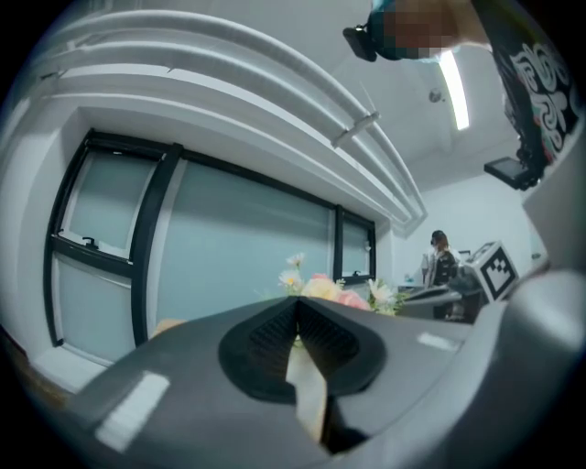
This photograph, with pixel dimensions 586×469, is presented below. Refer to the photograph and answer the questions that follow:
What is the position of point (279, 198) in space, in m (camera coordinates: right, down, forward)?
(-0.151, -0.324, 1.300)

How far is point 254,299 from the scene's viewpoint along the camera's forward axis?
1021mm

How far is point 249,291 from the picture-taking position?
101.3 centimetres

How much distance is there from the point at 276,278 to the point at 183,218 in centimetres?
86.8

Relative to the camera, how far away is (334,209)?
1654 millimetres

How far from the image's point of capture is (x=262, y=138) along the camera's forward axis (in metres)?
0.87

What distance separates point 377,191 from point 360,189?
1.044 feet

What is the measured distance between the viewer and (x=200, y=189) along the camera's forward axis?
91.4 cm

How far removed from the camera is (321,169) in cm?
117.2

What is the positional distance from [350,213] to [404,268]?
5.722 feet

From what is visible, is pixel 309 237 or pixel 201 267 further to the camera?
pixel 309 237

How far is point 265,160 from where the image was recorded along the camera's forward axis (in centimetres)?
97.7

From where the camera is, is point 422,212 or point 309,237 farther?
point 422,212

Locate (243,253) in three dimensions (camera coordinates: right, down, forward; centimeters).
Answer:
(-41.0, 16.8, 103.6)

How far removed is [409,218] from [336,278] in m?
2.22

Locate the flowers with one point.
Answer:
(326,286)

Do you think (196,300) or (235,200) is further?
(235,200)

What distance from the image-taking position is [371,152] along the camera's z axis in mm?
1068
